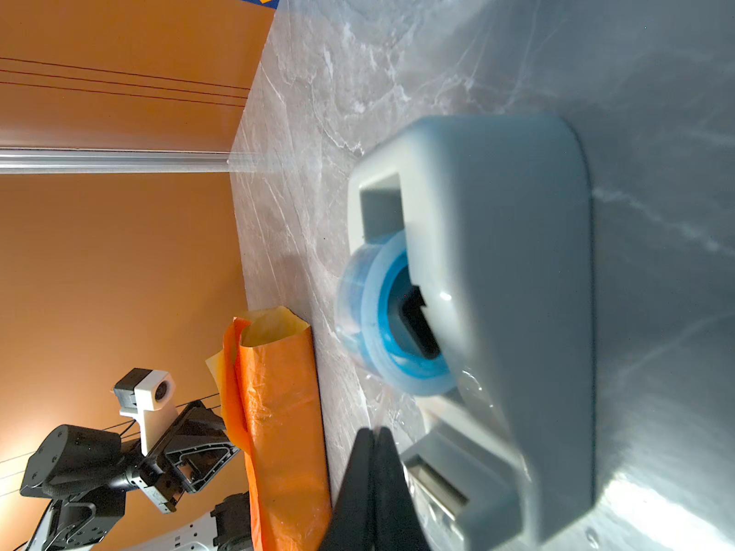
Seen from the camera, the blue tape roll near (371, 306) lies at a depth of 7.8 cm.
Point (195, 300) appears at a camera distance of 87.2 cm.
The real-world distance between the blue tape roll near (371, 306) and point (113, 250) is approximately 95.0 cm.
